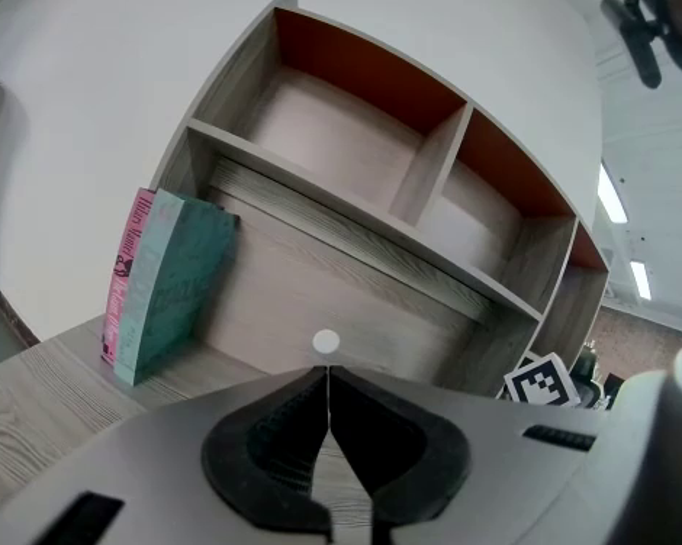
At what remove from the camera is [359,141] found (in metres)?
0.35

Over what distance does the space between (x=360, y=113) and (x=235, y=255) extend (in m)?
0.34

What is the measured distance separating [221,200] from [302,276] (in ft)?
0.63

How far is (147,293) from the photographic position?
18.4cm

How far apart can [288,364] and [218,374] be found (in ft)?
0.43

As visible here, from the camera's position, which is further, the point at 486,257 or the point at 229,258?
the point at 486,257

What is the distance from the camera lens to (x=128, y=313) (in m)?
0.18

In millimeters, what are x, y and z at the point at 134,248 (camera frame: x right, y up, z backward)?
(-221, 24, -178)

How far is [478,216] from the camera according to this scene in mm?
405

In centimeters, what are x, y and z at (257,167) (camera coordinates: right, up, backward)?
(-11.8, 15.1, -28.1)

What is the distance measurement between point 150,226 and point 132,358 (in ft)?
0.54

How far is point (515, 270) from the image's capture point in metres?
0.41

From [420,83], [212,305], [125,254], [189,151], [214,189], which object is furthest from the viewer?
[212,305]

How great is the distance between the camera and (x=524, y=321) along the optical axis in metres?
0.34

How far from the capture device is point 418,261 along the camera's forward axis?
382mm

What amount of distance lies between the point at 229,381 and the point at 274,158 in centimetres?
35.1

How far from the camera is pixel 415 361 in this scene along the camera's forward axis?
0.44 meters

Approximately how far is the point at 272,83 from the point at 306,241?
0.30 meters

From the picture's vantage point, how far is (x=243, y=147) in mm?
207

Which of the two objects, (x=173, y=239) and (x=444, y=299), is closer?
(x=173, y=239)

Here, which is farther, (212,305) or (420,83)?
(212,305)

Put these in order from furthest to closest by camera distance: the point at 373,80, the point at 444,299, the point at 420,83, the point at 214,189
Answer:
the point at 444,299 → the point at 214,189 → the point at 373,80 → the point at 420,83

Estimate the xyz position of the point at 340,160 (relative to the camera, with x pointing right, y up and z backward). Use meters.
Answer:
(0.000, 0.193, -0.350)
